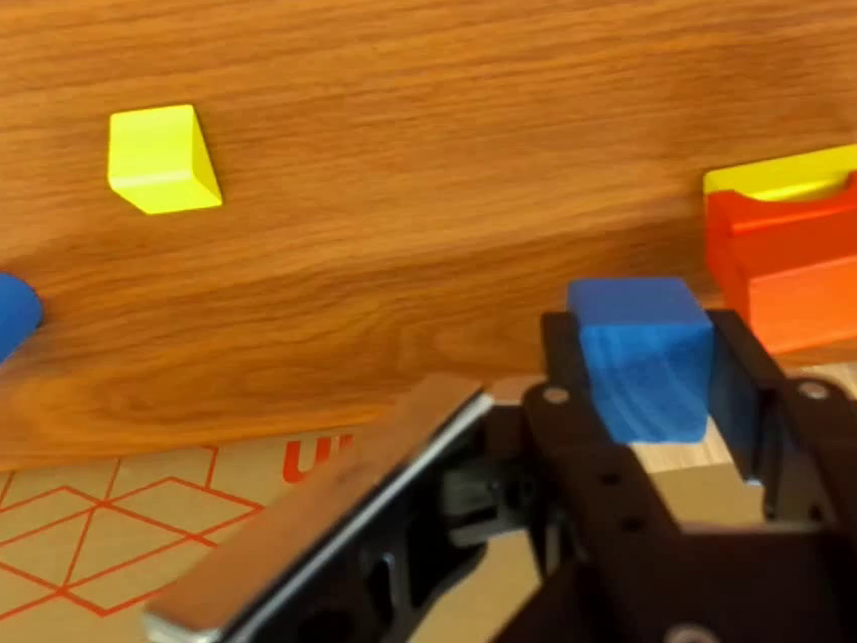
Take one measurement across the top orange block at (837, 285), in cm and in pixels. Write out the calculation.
Physical size ≈ 4.9 cm
Edge pixels: (825, 194), (845, 339)
Apparent size = √((845 - 825)² + (339 - 194)²) = 146 px
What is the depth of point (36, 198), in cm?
27.7
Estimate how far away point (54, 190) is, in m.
0.276
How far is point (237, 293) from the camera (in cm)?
30.2
